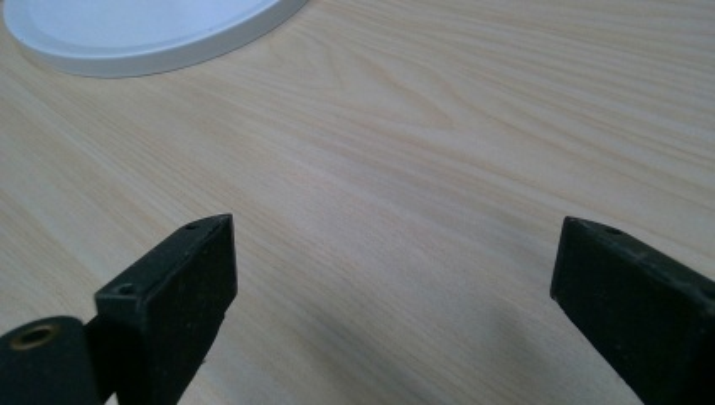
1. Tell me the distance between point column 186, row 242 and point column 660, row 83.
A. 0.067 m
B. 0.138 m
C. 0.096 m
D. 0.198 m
D
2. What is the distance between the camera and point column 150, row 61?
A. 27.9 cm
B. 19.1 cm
B
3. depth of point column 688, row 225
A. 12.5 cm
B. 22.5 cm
A
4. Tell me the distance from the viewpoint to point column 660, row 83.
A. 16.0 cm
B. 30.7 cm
A
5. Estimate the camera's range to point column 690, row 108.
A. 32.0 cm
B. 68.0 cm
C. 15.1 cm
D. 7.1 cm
C
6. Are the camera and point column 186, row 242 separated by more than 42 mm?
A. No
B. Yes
B
